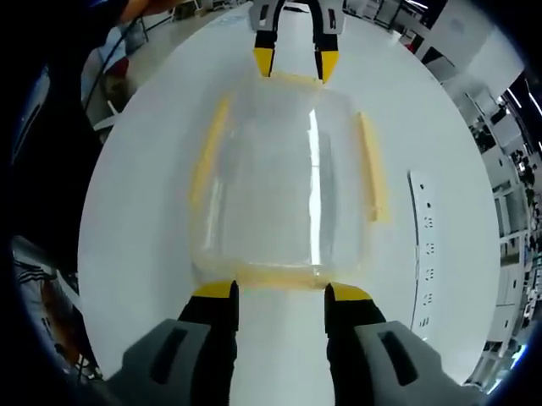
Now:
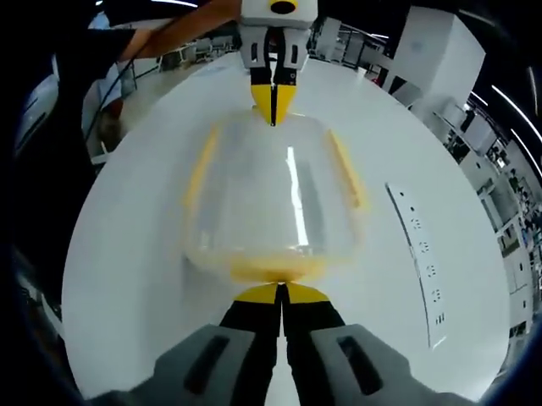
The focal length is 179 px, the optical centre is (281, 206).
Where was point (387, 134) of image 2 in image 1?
[418, 113]
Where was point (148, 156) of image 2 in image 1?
[155, 124]
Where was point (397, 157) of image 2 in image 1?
[424, 142]
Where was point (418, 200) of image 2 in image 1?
[437, 195]
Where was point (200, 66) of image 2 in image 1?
[218, 14]
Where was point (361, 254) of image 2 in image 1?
[367, 248]
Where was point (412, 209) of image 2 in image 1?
[428, 205]
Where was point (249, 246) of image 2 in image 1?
[258, 231]
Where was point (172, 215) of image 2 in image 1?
[181, 193]
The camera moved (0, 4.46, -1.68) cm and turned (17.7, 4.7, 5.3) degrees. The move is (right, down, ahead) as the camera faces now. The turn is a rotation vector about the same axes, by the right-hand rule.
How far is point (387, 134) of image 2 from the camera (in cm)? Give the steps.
In image 1: (418, 113)
Lens distortion: too large to triangulate
Depth by eye ~ 42.3 cm
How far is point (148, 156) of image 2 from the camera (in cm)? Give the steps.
In image 1: (155, 124)
Lens distortion: too large to triangulate
Depth by eye ~ 25.5 cm
